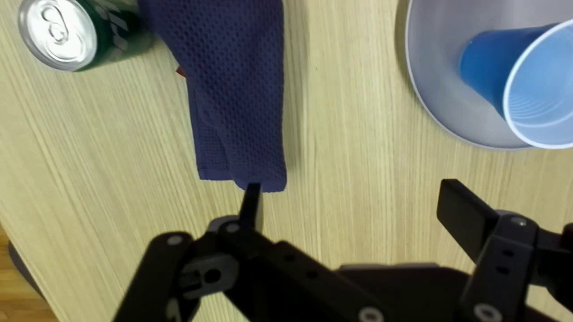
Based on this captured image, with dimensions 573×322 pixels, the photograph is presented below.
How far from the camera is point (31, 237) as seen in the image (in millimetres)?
425

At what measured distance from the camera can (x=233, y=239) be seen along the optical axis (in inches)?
4.11

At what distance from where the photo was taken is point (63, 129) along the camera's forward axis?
1.196ft

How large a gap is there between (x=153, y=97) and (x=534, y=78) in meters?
0.37

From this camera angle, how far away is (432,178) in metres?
0.39

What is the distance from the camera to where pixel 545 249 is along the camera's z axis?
10.6 centimetres

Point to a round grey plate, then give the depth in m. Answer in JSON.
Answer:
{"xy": [429, 81], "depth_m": 0.339}

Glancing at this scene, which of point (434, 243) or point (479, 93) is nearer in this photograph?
point (479, 93)

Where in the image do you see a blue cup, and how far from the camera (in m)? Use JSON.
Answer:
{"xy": [487, 62], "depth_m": 0.271}

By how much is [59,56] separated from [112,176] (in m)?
0.19

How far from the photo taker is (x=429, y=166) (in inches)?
15.18

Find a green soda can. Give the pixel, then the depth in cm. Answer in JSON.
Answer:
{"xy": [61, 36], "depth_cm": 22.8}

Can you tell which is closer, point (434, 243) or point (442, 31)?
point (442, 31)

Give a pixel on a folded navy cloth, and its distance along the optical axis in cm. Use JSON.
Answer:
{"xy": [236, 98], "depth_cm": 28.2}

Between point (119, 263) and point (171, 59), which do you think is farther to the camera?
point (119, 263)

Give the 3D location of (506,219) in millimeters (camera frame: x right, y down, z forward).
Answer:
(75, 22, 113)

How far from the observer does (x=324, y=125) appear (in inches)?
14.35

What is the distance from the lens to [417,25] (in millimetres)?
317

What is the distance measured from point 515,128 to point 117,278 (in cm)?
49.6

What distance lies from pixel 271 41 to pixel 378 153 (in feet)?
0.60

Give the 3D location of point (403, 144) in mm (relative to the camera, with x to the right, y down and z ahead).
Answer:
(131, -15, 374)
